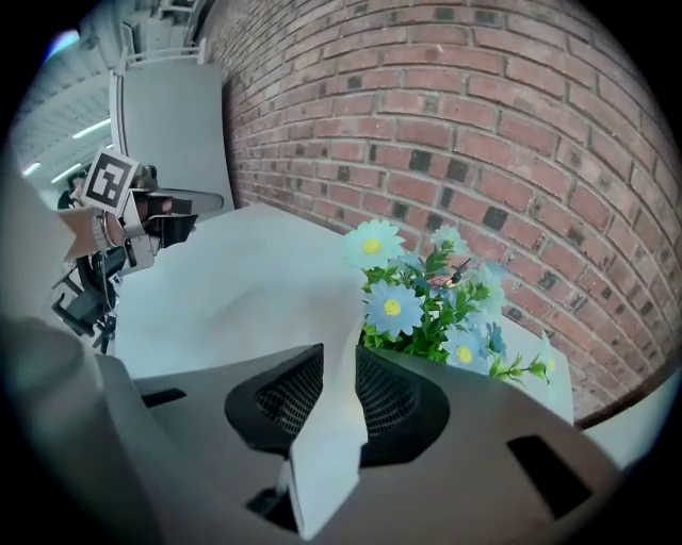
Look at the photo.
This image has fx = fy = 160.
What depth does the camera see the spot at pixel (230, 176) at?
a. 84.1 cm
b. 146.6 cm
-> a
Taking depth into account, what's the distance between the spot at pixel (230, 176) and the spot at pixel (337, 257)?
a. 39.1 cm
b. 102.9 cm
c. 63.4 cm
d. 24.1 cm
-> b
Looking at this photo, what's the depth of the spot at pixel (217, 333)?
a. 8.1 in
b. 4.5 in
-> a
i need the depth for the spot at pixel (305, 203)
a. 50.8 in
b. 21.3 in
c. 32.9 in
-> b
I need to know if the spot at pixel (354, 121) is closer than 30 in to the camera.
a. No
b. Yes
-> b
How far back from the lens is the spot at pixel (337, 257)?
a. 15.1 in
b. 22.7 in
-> a
